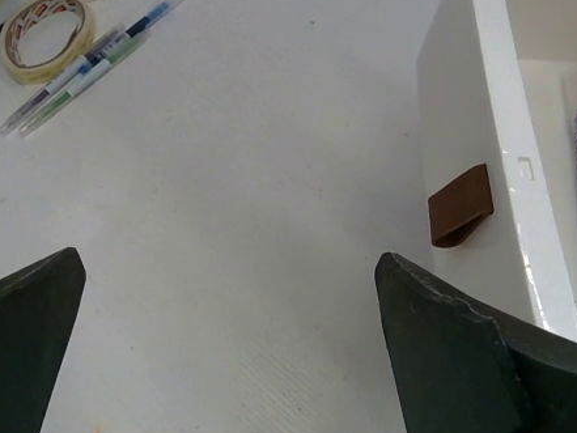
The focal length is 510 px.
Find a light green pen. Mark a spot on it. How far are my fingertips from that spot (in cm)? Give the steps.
Where the fingertips would meet: at (228, 265), depth ≈ 14.9 cm
Light green pen: at (123, 50), depth ≈ 48.2 cm
Forward = object depth - fingertip depth = 48.2 - 14.9 = 33.3 cm
Right of the fingertips ≈ -11.3 cm
Down from the fingertips ≈ -16.5 cm
Total distance = sqrt(forward^2 + right^2 + down^2) = sqrt(33.3^2 + (-11.3)^2 + (-16.5)^2) = 38.8 cm
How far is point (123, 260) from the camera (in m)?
0.390
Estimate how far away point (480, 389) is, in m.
0.085
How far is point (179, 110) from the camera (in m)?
0.454
